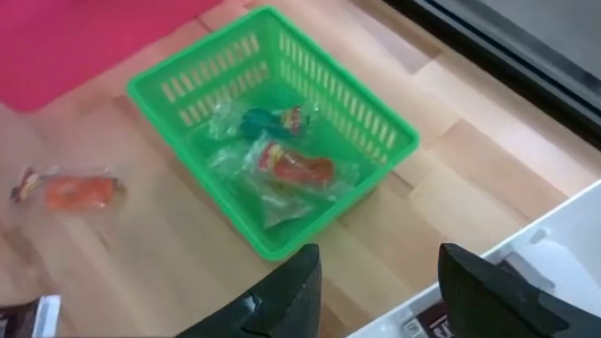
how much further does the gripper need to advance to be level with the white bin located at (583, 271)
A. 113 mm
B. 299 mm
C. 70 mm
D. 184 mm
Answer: A.
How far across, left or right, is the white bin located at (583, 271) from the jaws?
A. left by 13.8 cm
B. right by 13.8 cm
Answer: B.
